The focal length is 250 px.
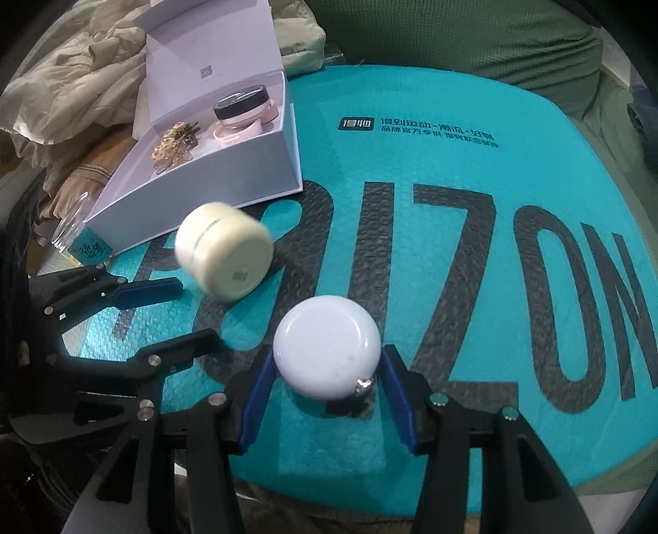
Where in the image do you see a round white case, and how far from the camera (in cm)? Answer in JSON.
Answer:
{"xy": [326, 349], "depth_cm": 10.8}

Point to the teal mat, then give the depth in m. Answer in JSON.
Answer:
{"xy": [472, 197], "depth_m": 0.178}

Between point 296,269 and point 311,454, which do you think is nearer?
point 311,454

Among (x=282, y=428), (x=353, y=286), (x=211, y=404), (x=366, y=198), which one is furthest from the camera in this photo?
(x=366, y=198)

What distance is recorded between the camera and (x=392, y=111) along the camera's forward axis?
26.0cm

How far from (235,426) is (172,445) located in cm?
2.6

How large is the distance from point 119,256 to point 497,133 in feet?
1.541

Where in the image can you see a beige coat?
(74, 82)

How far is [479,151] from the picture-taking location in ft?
0.672

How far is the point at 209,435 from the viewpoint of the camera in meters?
0.060

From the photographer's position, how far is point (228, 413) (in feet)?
0.240

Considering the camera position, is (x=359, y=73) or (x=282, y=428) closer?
(x=282, y=428)

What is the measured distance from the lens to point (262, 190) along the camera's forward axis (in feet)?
0.633

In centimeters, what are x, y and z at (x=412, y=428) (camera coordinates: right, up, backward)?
(2.7, -4.6, -6.8)

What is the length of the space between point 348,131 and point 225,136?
13.9cm

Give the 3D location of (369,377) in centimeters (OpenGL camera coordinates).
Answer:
(1.9, -4.1, -10.4)

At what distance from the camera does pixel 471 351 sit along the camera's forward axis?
0.127 meters

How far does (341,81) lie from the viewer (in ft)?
1.101

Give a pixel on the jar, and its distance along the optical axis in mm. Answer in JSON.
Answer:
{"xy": [224, 256], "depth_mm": 132}

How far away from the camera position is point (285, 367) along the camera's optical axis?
10.7 centimetres

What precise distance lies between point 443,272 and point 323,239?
0.280 ft
